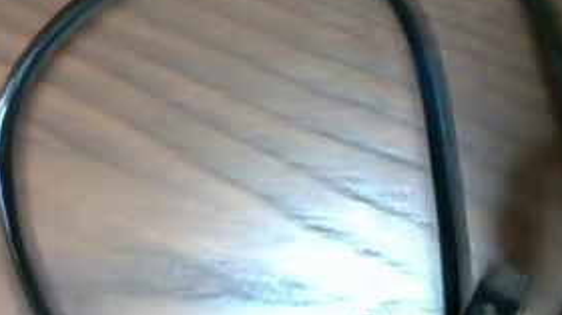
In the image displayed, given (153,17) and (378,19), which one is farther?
(153,17)

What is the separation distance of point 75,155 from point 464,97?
3.76 inches

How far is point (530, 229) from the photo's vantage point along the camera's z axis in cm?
13.1

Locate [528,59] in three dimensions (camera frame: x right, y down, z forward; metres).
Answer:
(0.051, -0.021, 0.128)

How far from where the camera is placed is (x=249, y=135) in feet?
0.50

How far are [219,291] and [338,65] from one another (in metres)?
0.06

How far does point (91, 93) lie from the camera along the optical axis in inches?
6.61

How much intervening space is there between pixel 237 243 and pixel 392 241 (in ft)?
0.12

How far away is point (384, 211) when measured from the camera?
143 mm

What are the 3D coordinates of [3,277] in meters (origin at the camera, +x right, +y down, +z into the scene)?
(-0.068, 0.030, 0.182)

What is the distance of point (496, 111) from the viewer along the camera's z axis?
132 mm

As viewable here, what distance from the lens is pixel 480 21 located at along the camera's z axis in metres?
0.13

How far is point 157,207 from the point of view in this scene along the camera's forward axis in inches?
6.45

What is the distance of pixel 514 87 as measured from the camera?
0.13m

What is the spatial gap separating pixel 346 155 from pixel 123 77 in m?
0.06

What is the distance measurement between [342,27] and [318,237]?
47 mm

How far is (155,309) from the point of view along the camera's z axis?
0.17m

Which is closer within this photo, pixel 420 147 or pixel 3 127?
pixel 420 147

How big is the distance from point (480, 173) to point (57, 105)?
104mm

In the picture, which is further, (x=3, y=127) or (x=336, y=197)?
(x=3, y=127)

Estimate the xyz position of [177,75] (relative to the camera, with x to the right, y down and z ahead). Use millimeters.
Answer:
(-23, -19, 159)
